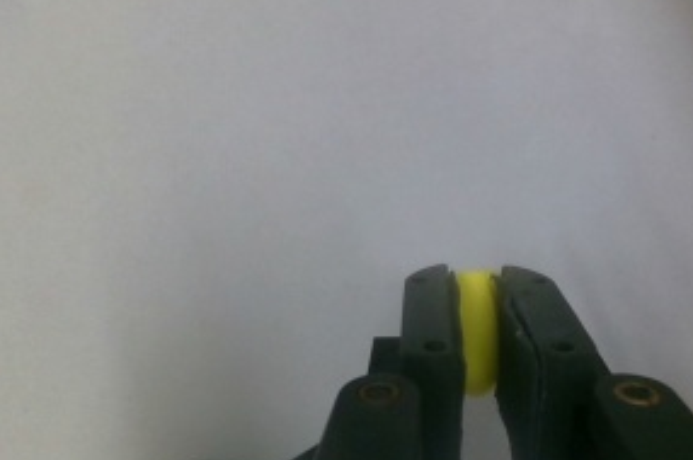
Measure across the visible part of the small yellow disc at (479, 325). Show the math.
Real span ≈ 2.3 cm
Opposite edges: (475, 273), (486, 394)
Apparent span = √((486 − 475)² + (394 − 273)²) = 121 px
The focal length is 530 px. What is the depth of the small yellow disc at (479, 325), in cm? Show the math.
Depth = focal length × real span ÷ apparent span = 530 × 2.3 ÷ 121 = 10.1 cm
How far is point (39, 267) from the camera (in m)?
0.141
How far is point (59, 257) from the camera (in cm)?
14.2
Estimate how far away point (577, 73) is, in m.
0.154
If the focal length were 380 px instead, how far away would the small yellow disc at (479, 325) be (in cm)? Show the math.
Depth = focal length × real span ÷ apparent span = 380 × 2.3 ÷ 121 = 7.2 cm
